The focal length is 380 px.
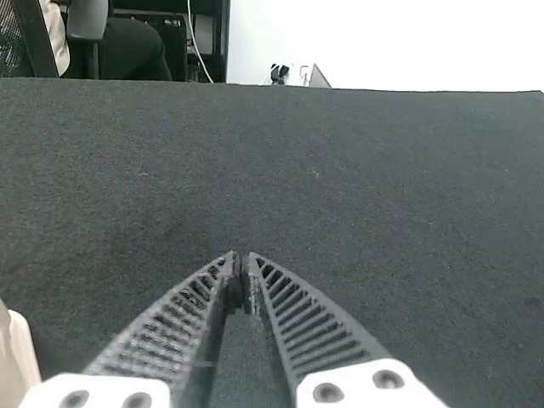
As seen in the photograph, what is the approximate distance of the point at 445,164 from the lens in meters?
0.343

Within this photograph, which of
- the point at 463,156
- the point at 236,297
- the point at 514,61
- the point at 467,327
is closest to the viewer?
the point at 236,297

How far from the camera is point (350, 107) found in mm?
391

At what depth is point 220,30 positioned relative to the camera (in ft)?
4.909

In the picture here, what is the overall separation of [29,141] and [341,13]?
1.242m

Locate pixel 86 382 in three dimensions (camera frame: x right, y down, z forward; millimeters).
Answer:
(-35, 36, 76)

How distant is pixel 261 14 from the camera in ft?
4.968

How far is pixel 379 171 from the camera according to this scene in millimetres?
323

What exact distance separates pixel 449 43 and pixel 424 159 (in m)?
0.884

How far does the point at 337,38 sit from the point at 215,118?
1.159m

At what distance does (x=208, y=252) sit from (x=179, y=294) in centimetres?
13.0

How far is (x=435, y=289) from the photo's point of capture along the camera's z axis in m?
0.244

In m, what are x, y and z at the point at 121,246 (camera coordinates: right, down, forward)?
(-0.090, 0.029, 0.237)

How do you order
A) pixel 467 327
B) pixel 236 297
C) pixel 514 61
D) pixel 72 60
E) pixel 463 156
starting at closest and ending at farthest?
pixel 236 297
pixel 467 327
pixel 463 156
pixel 72 60
pixel 514 61

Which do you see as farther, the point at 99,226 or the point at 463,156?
the point at 463,156

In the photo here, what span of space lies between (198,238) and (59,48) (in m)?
0.523

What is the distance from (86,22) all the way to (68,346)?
0.613 metres

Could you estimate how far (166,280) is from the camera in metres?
0.223

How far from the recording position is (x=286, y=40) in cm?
153.2

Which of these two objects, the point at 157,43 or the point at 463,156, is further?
the point at 157,43

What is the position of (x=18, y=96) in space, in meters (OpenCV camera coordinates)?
(-0.216, -0.088, 0.336)

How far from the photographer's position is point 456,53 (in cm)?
104.7

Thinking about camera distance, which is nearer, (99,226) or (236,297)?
(236,297)
